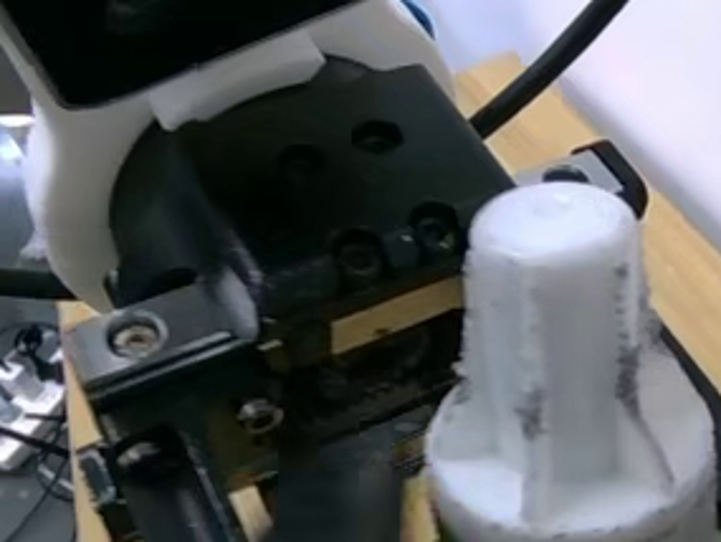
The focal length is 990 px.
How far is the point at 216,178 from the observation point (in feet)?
0.402

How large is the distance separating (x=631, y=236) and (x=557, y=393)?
0.043 feet

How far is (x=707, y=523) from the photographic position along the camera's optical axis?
0.264 feet

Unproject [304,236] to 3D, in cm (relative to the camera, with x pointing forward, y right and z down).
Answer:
(11.6, -0.6, -0.4)

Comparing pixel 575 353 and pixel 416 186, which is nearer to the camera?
pixel 575 353

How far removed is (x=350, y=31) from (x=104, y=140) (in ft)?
0.113

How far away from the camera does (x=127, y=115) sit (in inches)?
5.24

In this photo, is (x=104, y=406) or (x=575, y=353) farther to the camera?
(x=104, y=406)

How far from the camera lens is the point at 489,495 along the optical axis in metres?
0.080

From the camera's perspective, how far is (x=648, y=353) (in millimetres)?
77

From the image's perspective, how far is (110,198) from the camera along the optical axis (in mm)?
141

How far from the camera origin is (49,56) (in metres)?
0.095

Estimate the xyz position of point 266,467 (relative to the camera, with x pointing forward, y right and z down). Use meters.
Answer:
(0.129, -0.012, 0.025)

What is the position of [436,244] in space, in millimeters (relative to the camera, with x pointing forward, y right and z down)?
(117, 9, -3)

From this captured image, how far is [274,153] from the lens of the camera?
0.124 m

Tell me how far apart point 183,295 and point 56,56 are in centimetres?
3.6

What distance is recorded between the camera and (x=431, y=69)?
139 millimetres

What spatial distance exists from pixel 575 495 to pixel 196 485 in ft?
0.186

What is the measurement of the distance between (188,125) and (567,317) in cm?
7.0

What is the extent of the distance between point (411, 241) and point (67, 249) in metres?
0.053
